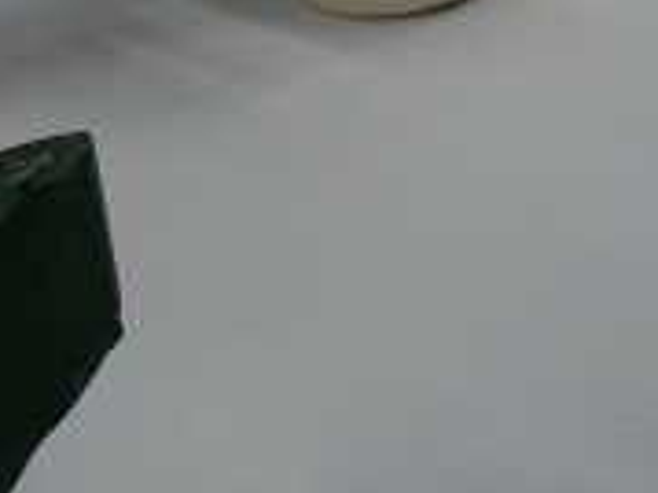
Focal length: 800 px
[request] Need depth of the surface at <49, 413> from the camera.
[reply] Depth: 8.4 centimetres.
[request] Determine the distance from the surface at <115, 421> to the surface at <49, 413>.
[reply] Roughly 11.6 centimetres in a straight line.
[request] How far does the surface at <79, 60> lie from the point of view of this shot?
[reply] Roughly 37.5 centimetres from the viewpoint.
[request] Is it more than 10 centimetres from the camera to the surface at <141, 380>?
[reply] yes
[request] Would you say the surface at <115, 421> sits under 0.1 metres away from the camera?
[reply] no
